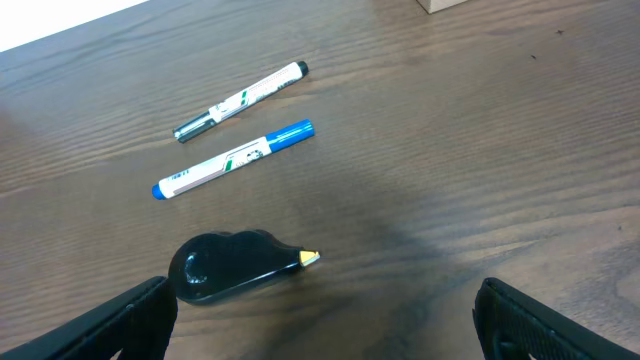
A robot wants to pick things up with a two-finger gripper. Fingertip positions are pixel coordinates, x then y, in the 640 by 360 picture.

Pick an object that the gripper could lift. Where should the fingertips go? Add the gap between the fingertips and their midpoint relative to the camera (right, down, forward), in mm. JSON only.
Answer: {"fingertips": [[236, 90], [255, 119]], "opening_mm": 53, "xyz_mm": [-73, -72, 307]}

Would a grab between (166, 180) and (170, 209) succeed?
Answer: No

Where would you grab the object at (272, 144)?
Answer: [[223, 143], [250, 185]]

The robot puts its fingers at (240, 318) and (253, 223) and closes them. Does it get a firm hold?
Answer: Yes

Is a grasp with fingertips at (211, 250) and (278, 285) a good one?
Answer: No

